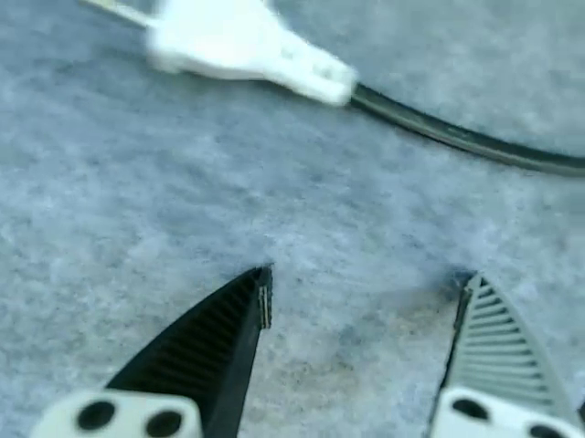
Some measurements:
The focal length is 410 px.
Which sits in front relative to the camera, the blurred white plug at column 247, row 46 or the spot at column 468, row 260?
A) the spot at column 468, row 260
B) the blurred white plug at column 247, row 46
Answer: B
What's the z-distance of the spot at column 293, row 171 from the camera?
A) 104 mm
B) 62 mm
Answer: A
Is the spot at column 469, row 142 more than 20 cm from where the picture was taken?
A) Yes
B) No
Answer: B
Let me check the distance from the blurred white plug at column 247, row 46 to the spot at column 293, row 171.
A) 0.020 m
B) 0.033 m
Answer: B
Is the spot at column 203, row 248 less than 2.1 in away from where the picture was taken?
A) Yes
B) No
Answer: B
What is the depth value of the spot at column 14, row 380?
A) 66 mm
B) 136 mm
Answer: B
